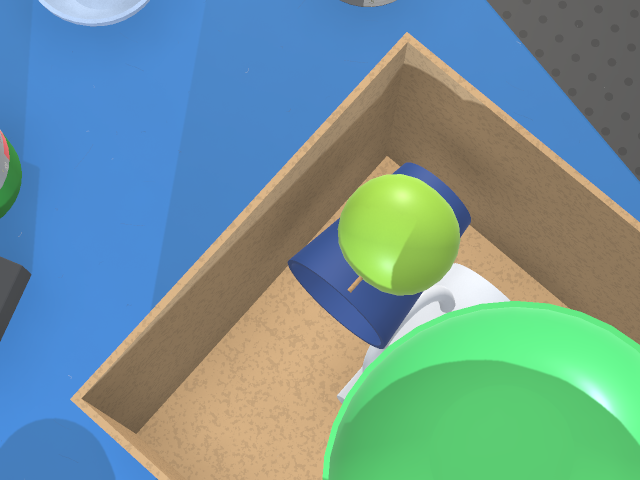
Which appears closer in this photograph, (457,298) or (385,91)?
(385,91)

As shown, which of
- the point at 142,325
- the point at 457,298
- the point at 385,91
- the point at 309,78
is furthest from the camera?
the point at 309,78

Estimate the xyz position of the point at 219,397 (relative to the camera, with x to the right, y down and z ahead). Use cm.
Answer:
(-6.6, 10.4, 90.8)

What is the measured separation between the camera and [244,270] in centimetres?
81.0

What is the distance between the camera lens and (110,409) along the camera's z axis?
2.534 feet

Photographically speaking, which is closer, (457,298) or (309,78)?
(457,298)

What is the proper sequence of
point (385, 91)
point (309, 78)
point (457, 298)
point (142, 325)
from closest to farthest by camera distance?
point (142, 325) → point (385, 91) → point (457, 298) → point (309, 78)

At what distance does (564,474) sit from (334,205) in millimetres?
257

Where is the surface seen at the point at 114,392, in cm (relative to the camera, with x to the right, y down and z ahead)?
(-11.1, 8.3, 74.8)

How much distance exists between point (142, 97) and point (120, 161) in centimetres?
4.8

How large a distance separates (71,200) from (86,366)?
0.12 m

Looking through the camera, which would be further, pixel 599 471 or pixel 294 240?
pixel 294 240

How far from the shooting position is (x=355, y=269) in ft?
2.43

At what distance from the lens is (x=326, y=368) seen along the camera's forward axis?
91.2 centimetres

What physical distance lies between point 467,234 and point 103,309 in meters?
0.25

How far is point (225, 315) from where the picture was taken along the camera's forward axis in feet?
2.83

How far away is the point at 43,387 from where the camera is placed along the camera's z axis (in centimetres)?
91.2

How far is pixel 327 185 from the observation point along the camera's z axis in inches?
32.96

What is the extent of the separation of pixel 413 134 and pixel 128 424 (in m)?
0.25

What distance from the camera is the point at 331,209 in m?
0.91

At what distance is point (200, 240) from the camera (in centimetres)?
93.4

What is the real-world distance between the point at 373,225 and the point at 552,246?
0.542 ft

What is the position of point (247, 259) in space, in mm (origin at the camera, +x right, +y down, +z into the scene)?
(-42, 11, 793)
